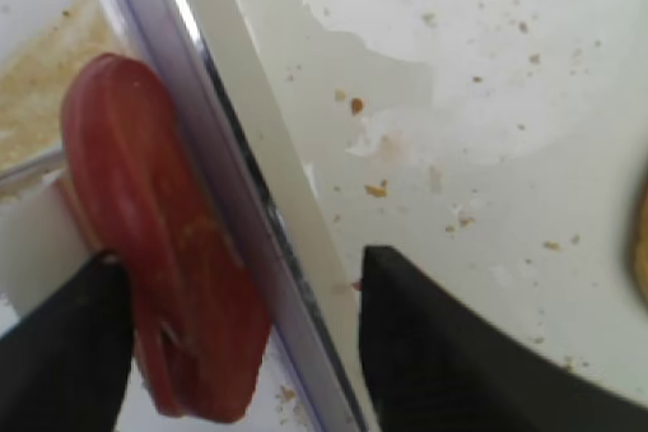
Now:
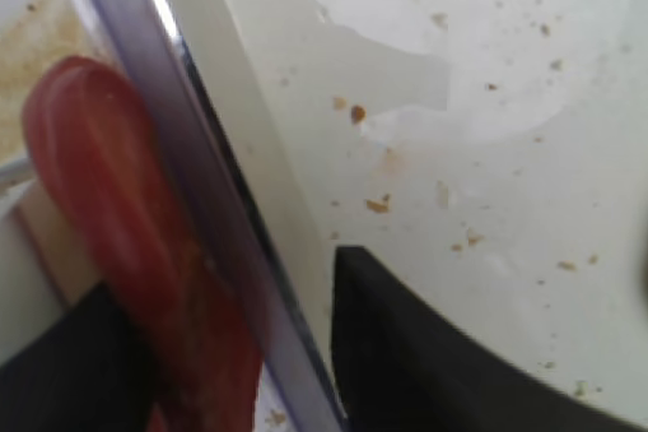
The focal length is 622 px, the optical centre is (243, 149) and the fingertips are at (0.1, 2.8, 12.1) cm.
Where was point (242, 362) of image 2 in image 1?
[246, 326]
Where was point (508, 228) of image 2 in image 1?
[496, 211]
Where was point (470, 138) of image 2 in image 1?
[458, 126]
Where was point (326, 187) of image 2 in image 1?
[329, 174]
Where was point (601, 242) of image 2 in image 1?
[582, 224]
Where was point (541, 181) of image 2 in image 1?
[525, 166]
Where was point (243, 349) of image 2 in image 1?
[249, 314]
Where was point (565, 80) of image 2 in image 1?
[544, 72]
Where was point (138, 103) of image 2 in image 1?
[163, 91]
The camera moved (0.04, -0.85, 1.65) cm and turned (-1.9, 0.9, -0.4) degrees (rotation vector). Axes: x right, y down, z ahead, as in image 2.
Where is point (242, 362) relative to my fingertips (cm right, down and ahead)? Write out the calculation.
Same point in image 1: (246, 326)
Lens distortion: small
With the camera's turn undone = (246, 326) rotated by (1.9, -0.9, 0.4) degrees = (235, 304)
Disparity in y = 304 - 362 = -58 px
Pixels from centre = 304 - 149 = 155 px
Depth = (focal length * move down - pixels from centre * move ahead) / disparity = (622 * (-0.85) - 155 * 1.65) / (-58) = (-528.7 - 255.75) / (-58) = -784.45 / (-58) = 13.5 cm
Right of the camera = (x - centre x) * depth / focal length = (242 - 243) * 13.5 / 622 = 0.0 cm
Down from the camera = (y - centre y) * depth / focal length = (362 - 149) * 13.5 / 622 = 4.6 cm
Offset = (right, down, depth) - fingertips = (0.0, 4.6, 13.5) - (0.1, 2.8, 12.1) = (-0.1, 1.8, 1.4) cm
Between the fingers? no
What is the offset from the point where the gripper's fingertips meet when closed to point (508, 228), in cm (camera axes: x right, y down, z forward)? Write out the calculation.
Same point in image 1: (496, 211)
Lens distortion: small
With the camera's turn undone = (496, 211) rotated by (1.9, -0.9, 0.4) degrees = (484, 192)
Disparity in y = 192 - 228 = -36 px
Pixels from centre = 192 - 149 = 43 px
Depth = (focal length * move down - pixels from centre * move ahead) / disparity = (622 * (-0.85) - 43 * 1.65) / (-36) = (-528.7 - 70.95) / (-36) = -599.65 / (-36) = 16.7 cm
Right of the camera = (x - centre x) * depth / focal length = (508 - 243) * 16.7 / 622 = 7.1 cm
Down from the camera = (y - centre y) * depth / focal length = (228 - 149) * 16.7 / 622 = 2.1 cm
Offset = (right, down, depth) - fingertips = (7.1, 2.1, 16.7) - (0.1, 2.8, 12.1) = (7.0, -0.7, 4.6) cm
Between the fingers? no
